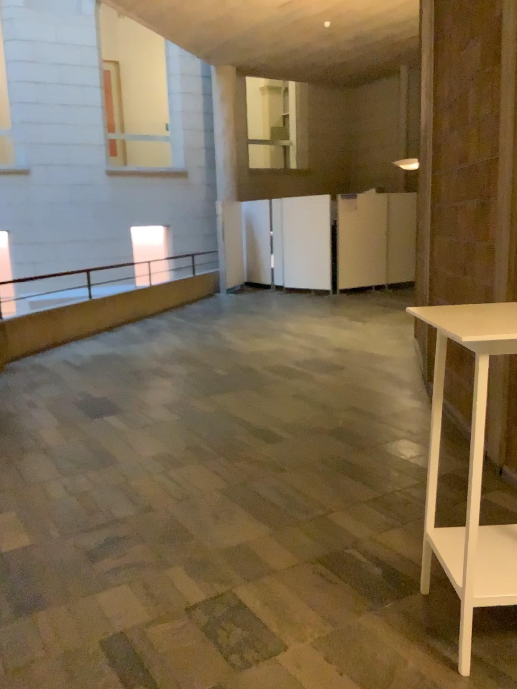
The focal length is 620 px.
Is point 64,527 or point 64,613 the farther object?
point 64,527

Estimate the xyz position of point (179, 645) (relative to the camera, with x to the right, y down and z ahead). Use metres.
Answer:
(-0.29, 1.10, 2.26)

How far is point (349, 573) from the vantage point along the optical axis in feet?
8.74

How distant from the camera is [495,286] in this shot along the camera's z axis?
3.64 metres

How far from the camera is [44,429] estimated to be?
4.68 m

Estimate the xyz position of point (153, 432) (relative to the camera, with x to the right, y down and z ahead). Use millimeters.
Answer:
(-771, 650, 4544)

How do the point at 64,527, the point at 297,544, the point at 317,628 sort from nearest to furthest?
the point at 317,628 → the point at 297,544 → the point at 64,527

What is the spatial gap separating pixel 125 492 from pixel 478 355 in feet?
7.76

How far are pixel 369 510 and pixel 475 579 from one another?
1.14 metres

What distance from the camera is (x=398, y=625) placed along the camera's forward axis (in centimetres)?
232

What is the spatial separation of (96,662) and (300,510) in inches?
53.5

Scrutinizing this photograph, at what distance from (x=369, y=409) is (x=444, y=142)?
2.11 metres

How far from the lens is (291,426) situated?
4555 millimetres

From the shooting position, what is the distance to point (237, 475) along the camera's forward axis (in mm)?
3731

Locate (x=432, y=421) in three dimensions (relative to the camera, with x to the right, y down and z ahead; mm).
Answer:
(666, 293, 2359)

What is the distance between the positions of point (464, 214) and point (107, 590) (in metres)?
3.36

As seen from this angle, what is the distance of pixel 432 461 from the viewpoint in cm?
240

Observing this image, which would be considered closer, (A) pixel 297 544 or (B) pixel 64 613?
(B) pixel 64 613

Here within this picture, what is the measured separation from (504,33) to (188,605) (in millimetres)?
3184

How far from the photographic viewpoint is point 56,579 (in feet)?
8.89

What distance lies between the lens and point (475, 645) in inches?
86.9

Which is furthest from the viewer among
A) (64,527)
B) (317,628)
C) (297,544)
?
(64,527)
